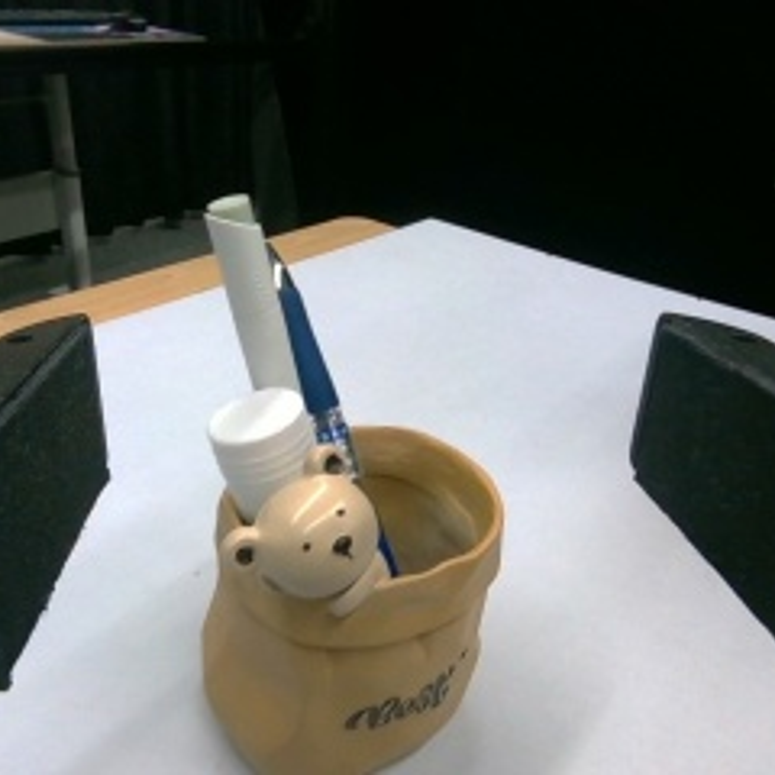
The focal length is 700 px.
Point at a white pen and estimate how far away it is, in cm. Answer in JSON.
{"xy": [253, 298], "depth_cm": 17.8}
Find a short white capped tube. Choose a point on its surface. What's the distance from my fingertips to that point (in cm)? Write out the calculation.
Where the fingertips would meet: pixel (350, 358), depth: about 10.8 cm
Short white capped tube: pixel (263, 440), depth: about 16.9 cm
Ahead = object depth - fingertip depth = 16.9 - 10.8 = 6.1 cm
Right of the fingertips: about -1.8 cm
Down from the fingertips: about 1.7 cm
Straight-line distance = sqrt(ahead^2 + right^2 + down^2) = sqrt(6.1^2 + (-1.8)^2 + 1.7^2) = 6.6 cm
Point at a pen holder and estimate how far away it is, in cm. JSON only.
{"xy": [356, 647], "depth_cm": 17.2}
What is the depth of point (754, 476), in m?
0.085
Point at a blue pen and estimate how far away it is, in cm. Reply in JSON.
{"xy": [311, 360], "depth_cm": 20.5}
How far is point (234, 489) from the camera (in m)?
0.179
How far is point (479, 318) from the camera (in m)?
0.487
